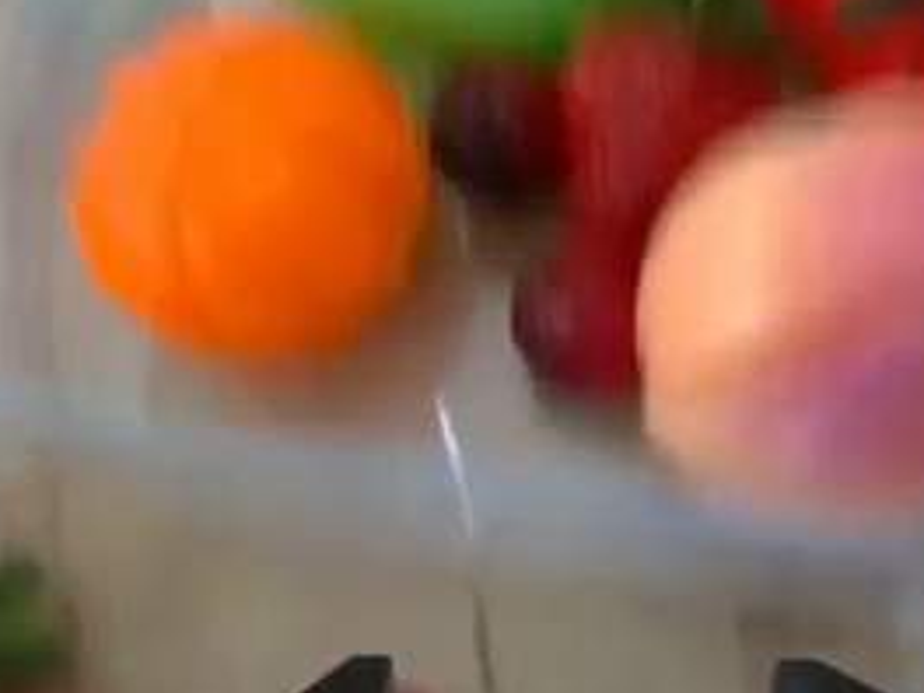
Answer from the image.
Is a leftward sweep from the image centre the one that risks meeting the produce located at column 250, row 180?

yes

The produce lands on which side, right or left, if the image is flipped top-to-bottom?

left

